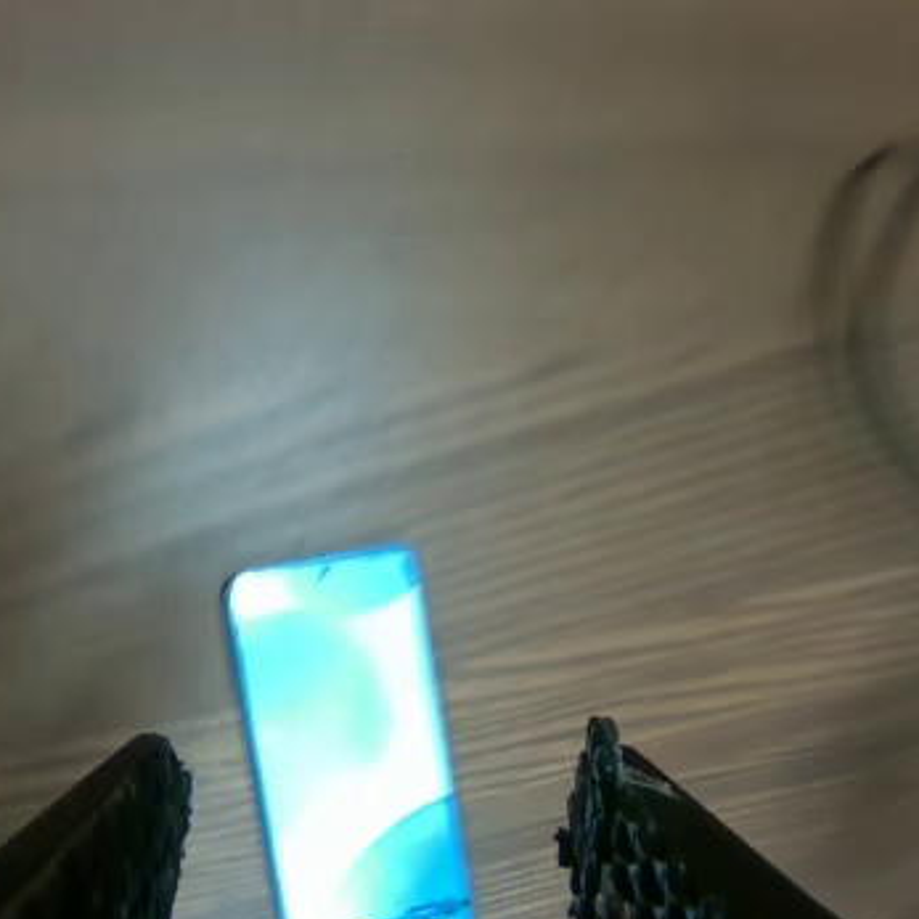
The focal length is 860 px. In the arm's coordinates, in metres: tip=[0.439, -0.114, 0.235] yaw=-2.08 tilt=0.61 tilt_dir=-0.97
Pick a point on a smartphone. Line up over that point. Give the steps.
Smartphone: at (327, 613)
Spot straight below the gripper: (196, 614)
Gap right in the picture ≈ 0.048 m
Gap up in the picture ≈ 0.000 m
Picture right, in the arm's axes = (cos(yaw), sin(yaw)) = (cos(-2.08), sin(-2.08)) = (-0.487, -0.873)
Picture up, in the arm's axes = (-sin(yaw), cos(yaw)) = (0.873, -0.487)
Move = gap right * picture right + gap up * picture up = 0.048 * (-0.487, -0.873) + 0.000 * (0.873, -0.487) = (-0.023, -0.042) m
New position = tip + move = (0.439, -0.114) + (-0.023, -0.042) = (0.416, -0.156) m
Length of the move = sqrt((-0.023)^2 + (-0.042)^2) = 0.048 m
Already lined up (within 0.02 m)? 0.048 >= 0.02, so no
